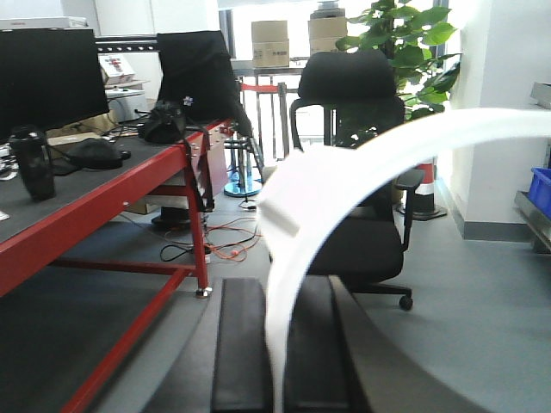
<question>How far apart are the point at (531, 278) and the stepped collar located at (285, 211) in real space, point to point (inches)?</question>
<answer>90.5 in</answer>
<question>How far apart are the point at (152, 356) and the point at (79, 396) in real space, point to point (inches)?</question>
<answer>14.1 in</answer>
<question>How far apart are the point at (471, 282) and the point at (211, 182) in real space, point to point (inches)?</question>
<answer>51.7 in</answer>
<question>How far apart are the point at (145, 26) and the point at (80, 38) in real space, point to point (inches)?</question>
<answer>71.4 in</answer>
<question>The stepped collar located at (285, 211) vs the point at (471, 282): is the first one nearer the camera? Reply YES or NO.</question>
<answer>YES</answer>
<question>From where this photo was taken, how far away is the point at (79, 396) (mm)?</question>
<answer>1352 mm</answer>
